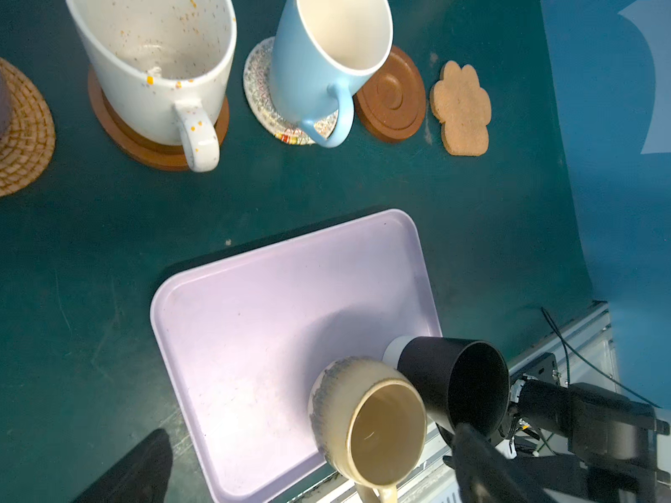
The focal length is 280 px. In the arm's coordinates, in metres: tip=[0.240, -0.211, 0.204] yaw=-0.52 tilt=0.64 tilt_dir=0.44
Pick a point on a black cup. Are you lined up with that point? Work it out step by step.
Black cup: at (448, 378)
Spot straight below the gripper: (227, 344)
Gap right in the image ≈ 0.182 m
Gap up in the image ≈ -0.027 m
Image right, in the arm's axes = (cos(yaw), sin(yaw)) = (cos(-0.52), sin(-0.52)) = (0.868, -0.497)
Image up, in the arm's axes = (-sin(yaw), cos(yaw)) = (0.497, 0.868)
Move = gap right × image right + gap up × image up = 0.182 × (0.868, -0.497) + (-0.027) × (0.497, 0.868) = (0.145, -0.114) m
New position = tip + move = (0.240, -0.211) + (0.145, -0.114) = (0.385, -0.325) m
Length of the move = √(0.145² + (-0.114)²) = 0.184 m
Lined up (within 0.02 m)? 0.184 ≥ 0.02, so no
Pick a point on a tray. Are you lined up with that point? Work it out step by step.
Tray: at (255, 318)
Spot straight below the gripper: (227, 344)
Gap right in the image ≈ 0.027 m
Gap up in the image ≈ 0.022 m
Image right, in the arm's axes = (cos(yaw), sin(yaw)) = (cos(-0.52), sin(-0.52)) = (0.868, -0.497)
Image up, in the arm's axes = (-sin(yaw), cos(yaw)) = (0.497, 0.868)
Move = gap right × image right + gap up × image up = 0.027 × (0.868, -0.497) + 0.022 × (0.497, 0.868) = (0.034, 0.006) m
New position = tip + move = (0.240, -0.211) + (0.034, 0.006) = (0.274, -0.205) m
Length of the move = √(0.034² + 0.006²) = 0.035 m
Lined up (within 0.02 m)? 0.035 ≥ 0.02, so no
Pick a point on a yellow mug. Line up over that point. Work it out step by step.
Yellow mug: at (375, 435)
Spot straight below the gripper: (227, 344)
Gap right in the image ≈ 0.137 m
Gap up in the image ≈ -0.086 m
Image right, in the arm's axes = (cos(yaw), sin(yaw)) = (cos(-0.52), sin(-0.52)) = (0.868, -0.497)
Image up, in the arm's axes = (-sin(yaw), cos(yaw)) = (0.497, 0.868)
Move = gap right × image right + gap up × image up = 0.137 × (0.868, -0.497) + (-0.086) × (0.497, 0.868) = (0.076, -0.143) m
New position = tip + move = (0.240, -0.211) + (0.076, -0.143) = (0.316, -0.354) m
Length of the move = √(0.076² + (-0.143)²) = 0.162 m
Lined up to begin with (within 0.02 m)? 0.162 ≥ 0.02, so no
